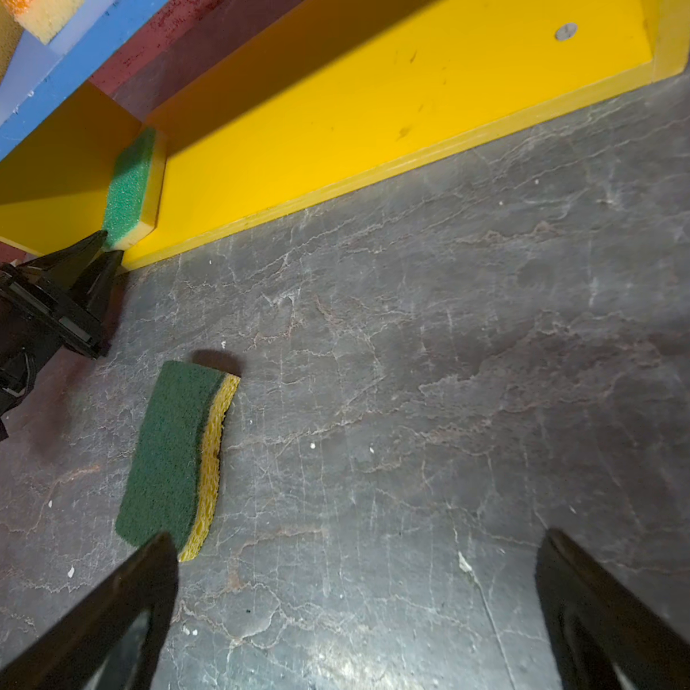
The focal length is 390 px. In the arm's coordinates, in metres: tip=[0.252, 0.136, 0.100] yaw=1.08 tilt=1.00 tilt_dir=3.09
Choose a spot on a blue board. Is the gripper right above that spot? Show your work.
Blue board: pixel (49, 70)
Spot straight below the gripper: (469, 541)
Error right in the image ~ -0.141 m
Error up in the image ~ 0.199 m
Image right, in the arm's axes = (cos(yaw), sin(yaw)) = (cos(1.08), sin(1.08)) = (0.471, 0.882)
Image up, in the arm's axes = (-sin(yaw), cos(yaw)) = (-0.882, 0.471)
Move = error right * image right + error up * image up = -0.141 * (0.471, 0.882) + 0.199 * (-0.882, 0.471) = (-0.242, -0.031) m
New position = tip + move = (0.252, 0.136) + (-0.242, -0.031) = (0.010, 0.105) m
Length of the move = sqrt((-0.242)**2 + (-0.031)**2) = 0.244 m
Lined up (within 0.02 m)? 0.244 >= 0.02, so no
